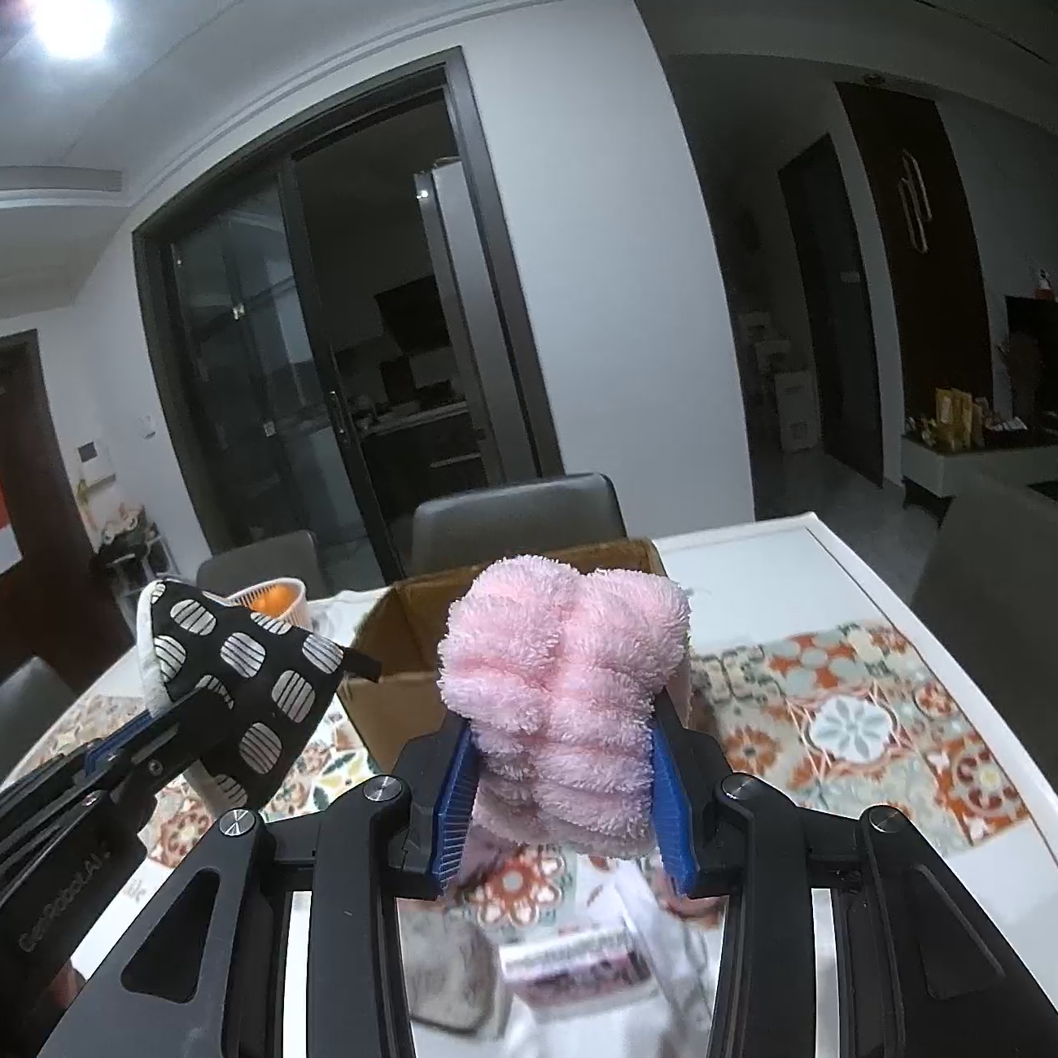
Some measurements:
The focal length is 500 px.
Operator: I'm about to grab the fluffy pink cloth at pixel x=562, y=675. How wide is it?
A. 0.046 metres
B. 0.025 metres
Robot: A
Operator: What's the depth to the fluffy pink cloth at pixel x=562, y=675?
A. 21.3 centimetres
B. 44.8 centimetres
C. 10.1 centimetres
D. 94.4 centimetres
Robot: C
